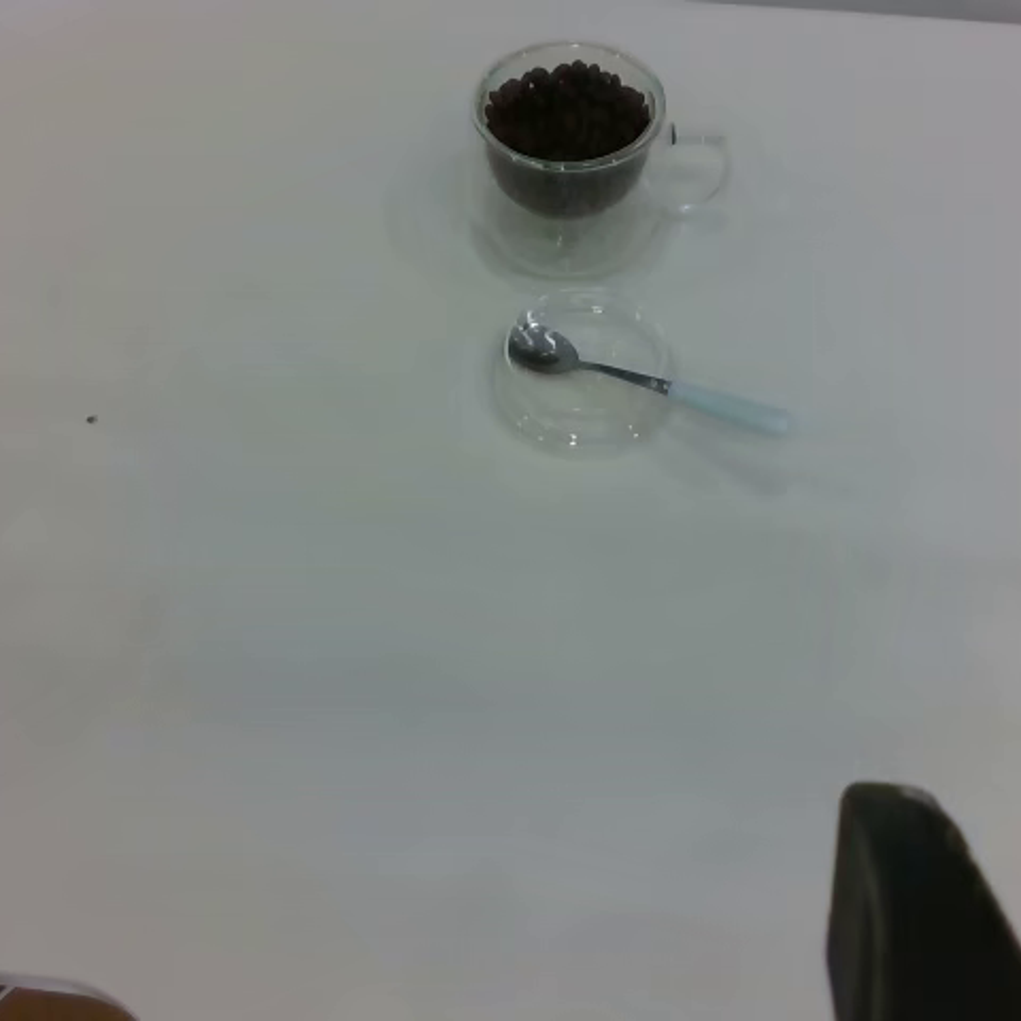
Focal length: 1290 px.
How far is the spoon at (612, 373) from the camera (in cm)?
59.3
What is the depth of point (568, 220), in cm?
60.9
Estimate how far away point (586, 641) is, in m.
0.520
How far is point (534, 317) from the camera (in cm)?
61.3
